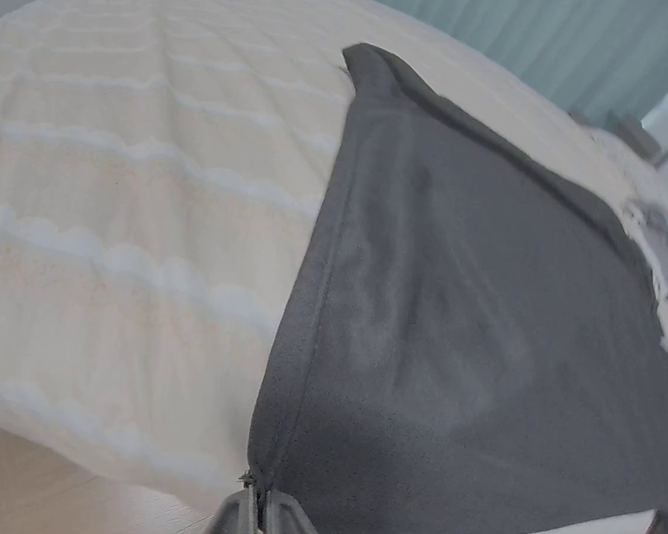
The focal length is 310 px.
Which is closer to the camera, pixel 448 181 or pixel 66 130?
pixel 66 130

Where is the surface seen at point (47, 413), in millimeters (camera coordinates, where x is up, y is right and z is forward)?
(-57, -120, 83)

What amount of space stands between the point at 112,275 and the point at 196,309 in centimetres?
4.2

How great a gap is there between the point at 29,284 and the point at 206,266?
0.278 ft

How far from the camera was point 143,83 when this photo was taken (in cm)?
20.4

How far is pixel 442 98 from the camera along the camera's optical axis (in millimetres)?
341

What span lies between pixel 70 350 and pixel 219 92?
22.3cm

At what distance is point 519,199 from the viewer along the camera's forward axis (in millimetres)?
293

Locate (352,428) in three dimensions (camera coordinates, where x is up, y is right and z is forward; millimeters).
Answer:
(-70, 11, 126)

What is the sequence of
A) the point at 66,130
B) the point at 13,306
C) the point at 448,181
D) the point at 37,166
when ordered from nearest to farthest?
the point at 13,306
the point at 37,166
the point at 66,130
the point at 448,181

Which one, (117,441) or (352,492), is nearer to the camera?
(117,441)

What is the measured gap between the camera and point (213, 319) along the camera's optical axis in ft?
0.402

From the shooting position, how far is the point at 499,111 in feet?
1.734

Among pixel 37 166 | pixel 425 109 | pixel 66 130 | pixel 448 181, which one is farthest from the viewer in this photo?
pixel 425 109

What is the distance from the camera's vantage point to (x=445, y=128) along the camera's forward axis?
31.4 centimetres

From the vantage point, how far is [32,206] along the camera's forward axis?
11.5 cm

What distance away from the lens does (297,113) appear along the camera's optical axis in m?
0.243

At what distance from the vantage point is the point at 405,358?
0.155m

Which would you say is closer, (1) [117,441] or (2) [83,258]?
(1) [117,441]

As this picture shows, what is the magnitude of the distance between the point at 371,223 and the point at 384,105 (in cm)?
16.1

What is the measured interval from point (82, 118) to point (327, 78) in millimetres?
231

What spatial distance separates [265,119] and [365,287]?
15.0cm

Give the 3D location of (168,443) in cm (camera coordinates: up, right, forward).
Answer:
(-6.8, -6.4, 9.5)
